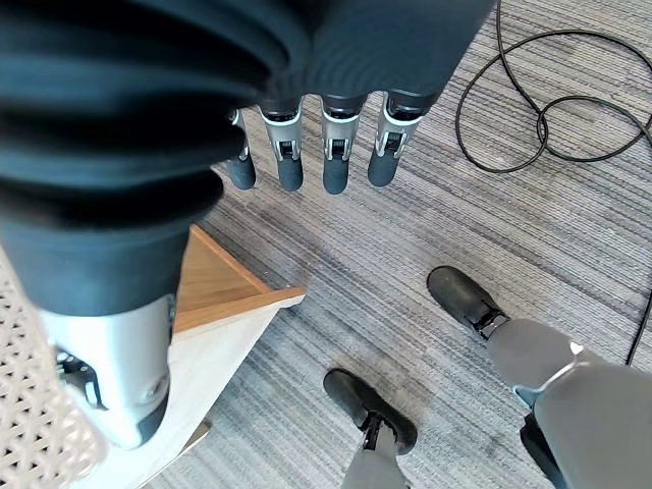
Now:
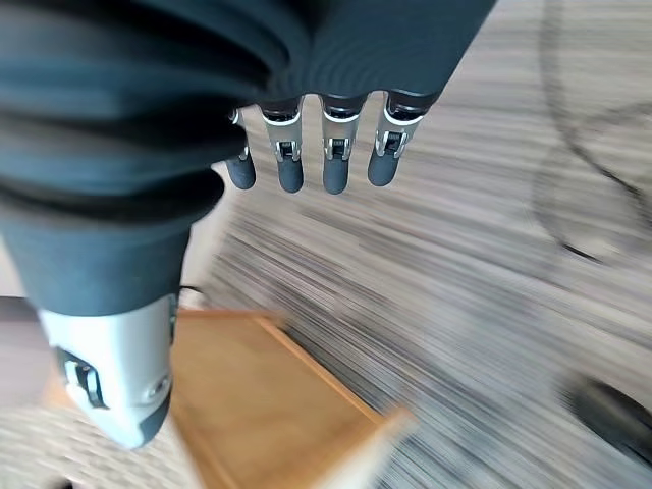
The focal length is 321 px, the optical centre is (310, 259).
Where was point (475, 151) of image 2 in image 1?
hidden
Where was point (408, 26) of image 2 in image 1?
on the gripper
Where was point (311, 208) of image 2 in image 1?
hidden
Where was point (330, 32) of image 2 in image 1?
on the gripper
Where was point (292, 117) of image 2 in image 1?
on the gripper
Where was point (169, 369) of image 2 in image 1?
on the gripper
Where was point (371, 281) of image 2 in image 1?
hidden
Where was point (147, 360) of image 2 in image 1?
on the gripper
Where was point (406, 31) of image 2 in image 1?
on the gripper
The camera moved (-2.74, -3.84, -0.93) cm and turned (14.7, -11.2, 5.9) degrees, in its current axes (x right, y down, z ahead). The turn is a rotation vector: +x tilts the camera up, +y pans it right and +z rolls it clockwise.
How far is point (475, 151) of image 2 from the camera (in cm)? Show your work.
Same point in image 1: hidden, so can't triangulate
Depth ~ 60.0 cm
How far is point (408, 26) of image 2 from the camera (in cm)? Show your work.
Same point in image 1: it moves with the camera, so can't triangulate
Depth ~ 6.5 cm
